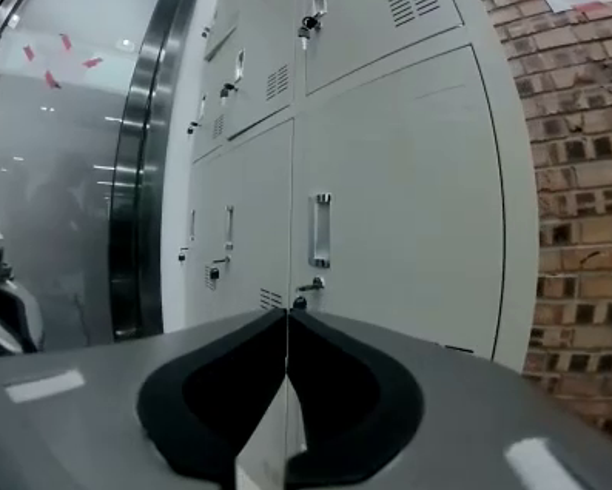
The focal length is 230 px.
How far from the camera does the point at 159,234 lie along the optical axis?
0.782 m

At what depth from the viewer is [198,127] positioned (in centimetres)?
74.9

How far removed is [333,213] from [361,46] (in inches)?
10.04

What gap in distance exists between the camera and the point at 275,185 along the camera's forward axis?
41.6cm

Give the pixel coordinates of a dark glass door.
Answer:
(60, 122)

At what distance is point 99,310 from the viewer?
2.469ft

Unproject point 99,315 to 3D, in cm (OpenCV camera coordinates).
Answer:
(-82.5, 32.0, 75.4)

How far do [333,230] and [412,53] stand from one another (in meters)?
0.257

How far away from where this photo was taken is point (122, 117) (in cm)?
70.9

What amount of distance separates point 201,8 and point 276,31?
0.805 m

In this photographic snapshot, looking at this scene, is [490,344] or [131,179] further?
[131,179]

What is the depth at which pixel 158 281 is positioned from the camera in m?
0.798

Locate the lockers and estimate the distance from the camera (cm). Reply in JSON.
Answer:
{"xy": [384, 170], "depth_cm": 26.3}

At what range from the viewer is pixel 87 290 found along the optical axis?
72.1 cm

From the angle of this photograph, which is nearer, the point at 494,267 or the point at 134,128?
the point at 494,267

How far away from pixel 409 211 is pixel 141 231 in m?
0.886

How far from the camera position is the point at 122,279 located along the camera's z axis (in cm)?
78.7

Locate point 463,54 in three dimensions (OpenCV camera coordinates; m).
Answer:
(0.179, -0.199, 0.176)
